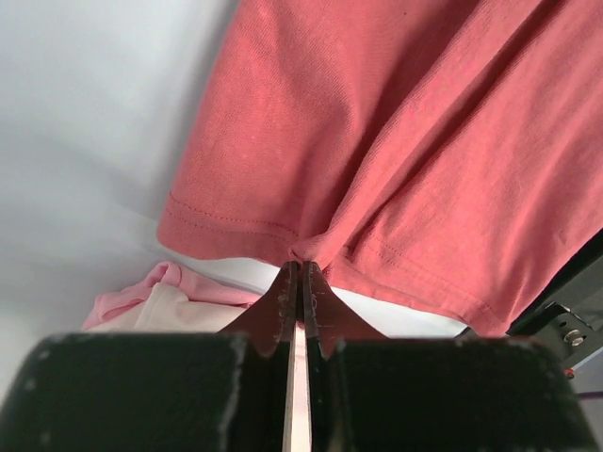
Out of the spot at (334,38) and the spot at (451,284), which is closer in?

the spot at (334,38)

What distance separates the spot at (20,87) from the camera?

about 5.0 inches

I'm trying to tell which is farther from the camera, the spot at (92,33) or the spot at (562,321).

the spot at (562,321)

